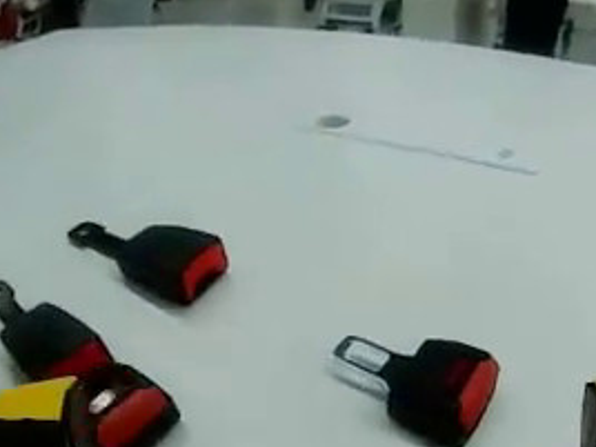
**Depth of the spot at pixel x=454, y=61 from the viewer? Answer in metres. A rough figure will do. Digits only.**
0.88

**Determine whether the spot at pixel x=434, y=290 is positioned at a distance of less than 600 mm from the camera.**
yes

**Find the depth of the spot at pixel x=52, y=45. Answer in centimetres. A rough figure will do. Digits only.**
142

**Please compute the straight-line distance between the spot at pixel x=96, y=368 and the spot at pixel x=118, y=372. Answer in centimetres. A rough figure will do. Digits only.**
2

